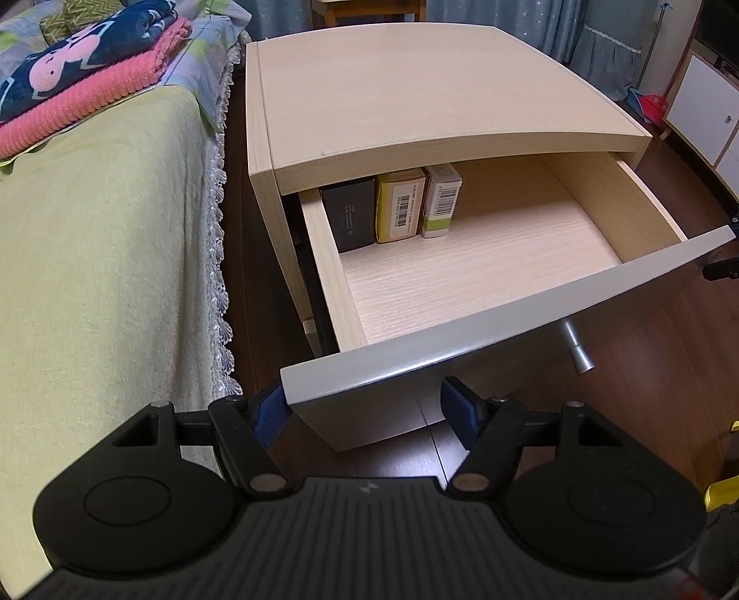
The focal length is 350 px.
Relative to the camera, the drawer at <462, 272> sits at a depth of 310 mm.
The scene depth at the point at <225, 233> is 780 mm.
The distance between the lens and the nightstand at <416, 92> is 250 mm.
The point at <218, 115> lies at roughly 752 mm from the camera.
The point at <463, 190> has a depth from the camera of 366 mm.
Seen from the camera, the yellow box at <400, 205> lies at a depth of 287 mm.
